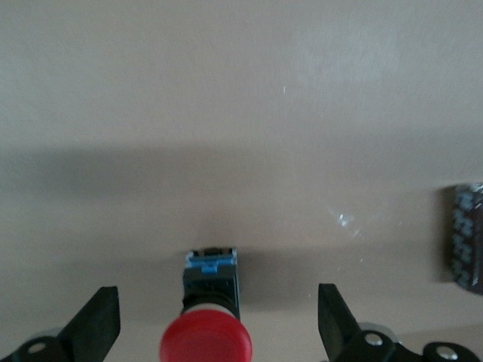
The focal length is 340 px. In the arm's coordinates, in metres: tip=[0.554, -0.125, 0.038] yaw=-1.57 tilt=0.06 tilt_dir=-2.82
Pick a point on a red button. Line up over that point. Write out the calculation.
Red button: at (205, 339)
Where the gripper would land: (220, 293)
Error right in the picture ~ -0.005 m
Error up in the picture ~ -0.004 m
Picture right, in the arm's axes = (cos(yaw), sin(yaw)) = (cos(-1.57), sin(-1.57)) = (0.001, -1.000)
Picture up, in the arm's axes = (-sin(yaw), cos(yaw)) = (1.000, 0.001)
Move = error right * picture right + error up * picture up = -0.005 * (0.001, -1.000) + (-0.004) * (1.000, 0.001) = (-0.004, 0.005) m
New position = tip + move = (0.554, -0.125) + (-0.004, 0.005) = (0.550, -0.120) m
Length of the move = sqrt((-0.004)**2 + 0.005**2) = 0.006 m
Lined up before moving (within 0.02 m)? 0.006 < 0.02, so yes
